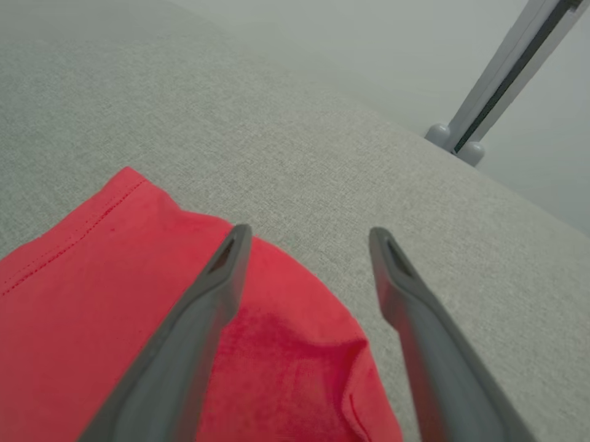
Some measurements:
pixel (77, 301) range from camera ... 6 in.
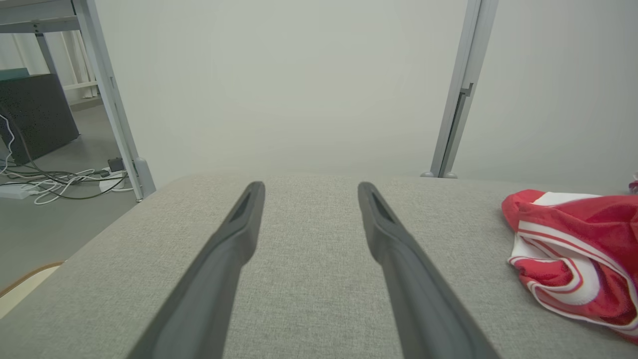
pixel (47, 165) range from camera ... 51 in.
